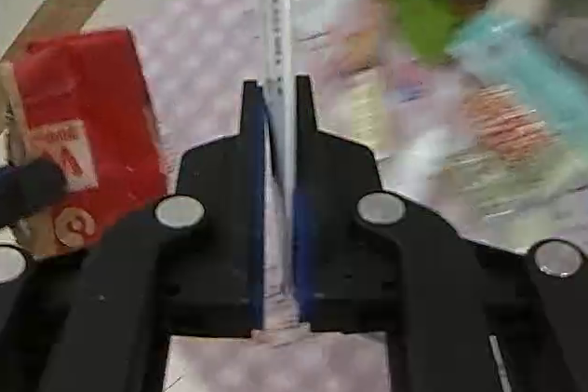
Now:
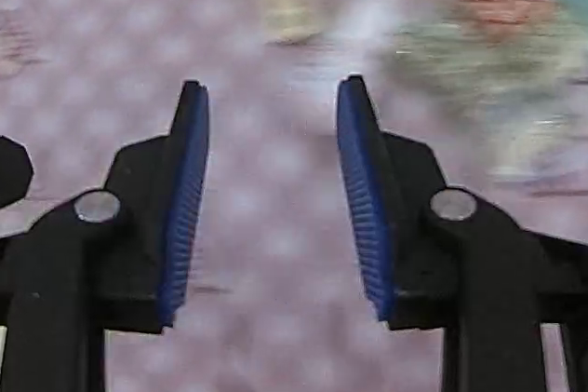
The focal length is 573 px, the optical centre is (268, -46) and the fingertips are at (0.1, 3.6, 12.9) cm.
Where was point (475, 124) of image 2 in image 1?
[496, 222]
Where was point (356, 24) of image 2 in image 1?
[415, 151]
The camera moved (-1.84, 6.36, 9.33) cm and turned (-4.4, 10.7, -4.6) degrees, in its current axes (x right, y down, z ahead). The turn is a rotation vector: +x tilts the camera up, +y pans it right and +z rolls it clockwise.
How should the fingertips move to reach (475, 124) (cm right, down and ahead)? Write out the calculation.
In image 1: (496, 222)
Lens distortion: too large to triangulate
Depth ≈ 19.6 cm
Right of the camera ≈ 7.7 cm
Down from the camera ≈ 6.3 cm
From the fingertips = (right, down, depth) - fingertips = (7.7, 6.3, 19.6) - (0.1, 3.6, 12.9) = (7.6, 2.7, 6.7) cm
Between the fingers? no
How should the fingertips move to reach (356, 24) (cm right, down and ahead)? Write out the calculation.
In image 1: (415, 151)
Lens distortion: too large to triangulate
Depth ≈ 23.0 cm
Right of the camera = (x - centre x) * depth / focal length = (356 - 268) * 23.0 / 573 = 3.5 cm
Down from the camera = (y - centre y) * depth / focal length = (24 - (-46)) * 23.0 / 573 = 2.8 cm
From the fingertips = (right, down, depth) - fingertips = (3.5, 2.8, 23.0) - (0.1, 3.6, 12.9) = (3.4, -0.8, 10.1) cm
Between the fingers? no
